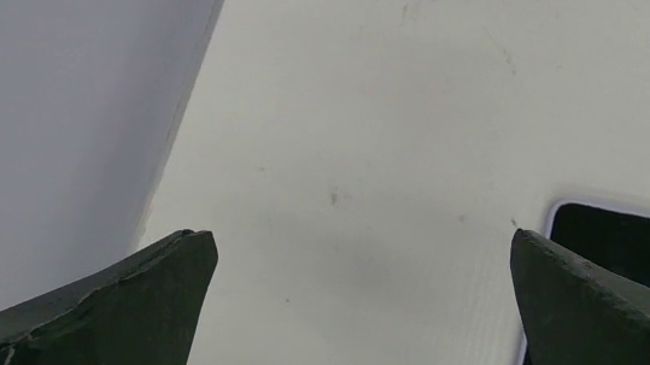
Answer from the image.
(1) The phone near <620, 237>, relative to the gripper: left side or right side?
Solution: right
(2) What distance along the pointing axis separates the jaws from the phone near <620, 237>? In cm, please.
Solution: ~10.1 centimetres
